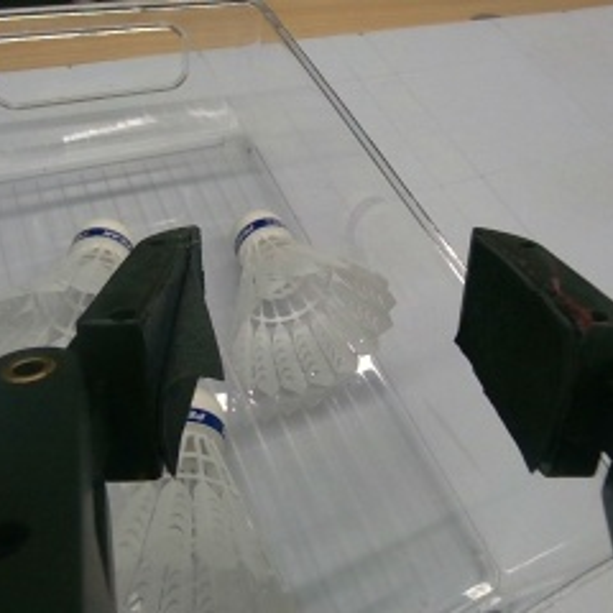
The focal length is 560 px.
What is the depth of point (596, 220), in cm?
32.2
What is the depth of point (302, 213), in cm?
28.7
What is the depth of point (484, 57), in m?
0.405
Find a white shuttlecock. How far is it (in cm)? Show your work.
Position in the image: (315, 300)
Endpoints: (246, 390), (325, 253)
Apparent span = sqrt((325 - 246)^2 + (390 - 253)^2) = 158 px
Actual span ≈ 6.5 cm
Distance from the camera = focal length * actual span / apparent span = 560 * 6.5 / 158 = 23.0 cm
